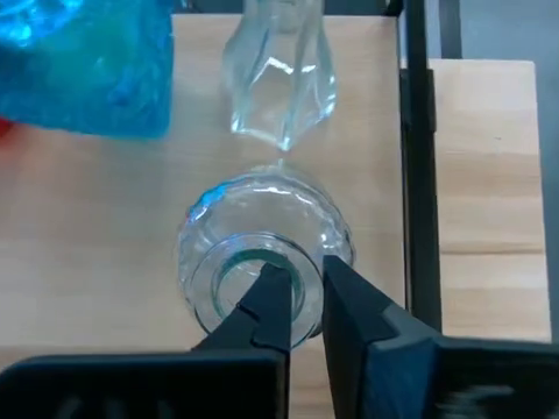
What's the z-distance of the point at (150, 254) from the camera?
21.1 centimeters.
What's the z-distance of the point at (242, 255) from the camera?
10.6 centimeters.
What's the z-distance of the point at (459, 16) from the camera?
132.9 centimeters.
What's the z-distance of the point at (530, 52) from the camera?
133.2 centimeters.
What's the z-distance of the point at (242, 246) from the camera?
10.6 centimeters.
